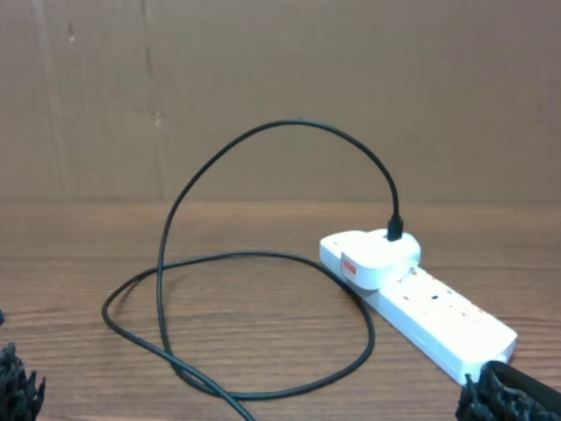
The brown cardboard wall @ (265, 69) from point (189, 173), distance? Roughly is fine. 18 cm.
Camera-wise, point (132, 283) or point (189, 173), which is closer? Point (132, 283).
what is distance of the brown cardboard wall @ (265, 69) to the camera
Roughly is fine. 57 cm.
How far apart are point (346, 391) and point (520, 309) in real space, point to point? Roughly is fine. 19 cm.
What's the depth of point (346, 391) in this frame? Roughly is fine. 32 cm.
which is nearer, point (69, 321) or point (287, 150) Point (69, 321).
